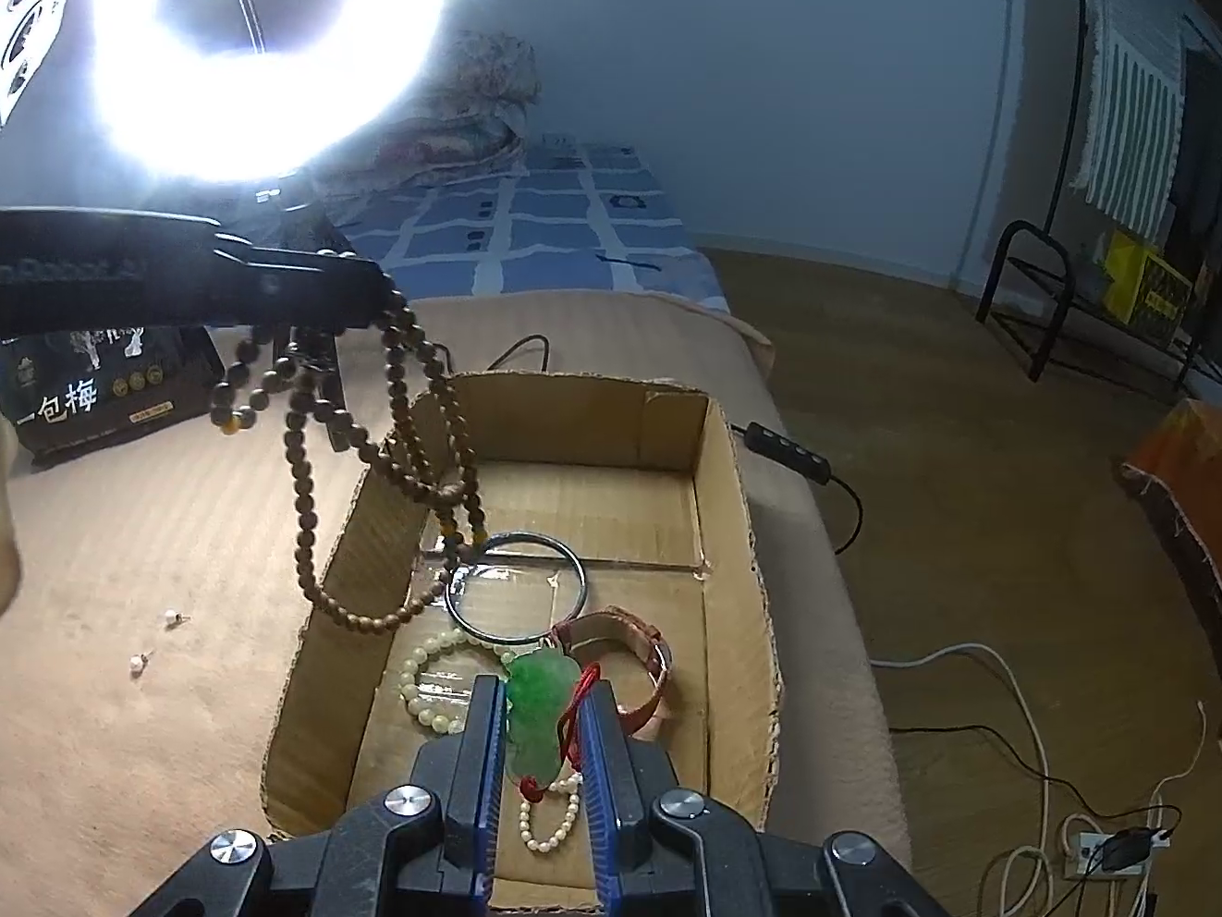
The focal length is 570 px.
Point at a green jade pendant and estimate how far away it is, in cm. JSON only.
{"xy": [541, 679], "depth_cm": 12.4}
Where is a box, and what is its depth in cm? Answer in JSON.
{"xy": [629, 471], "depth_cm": 34.6}
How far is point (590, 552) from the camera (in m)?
0.306
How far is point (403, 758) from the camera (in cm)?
23.6
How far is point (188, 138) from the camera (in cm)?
25.5
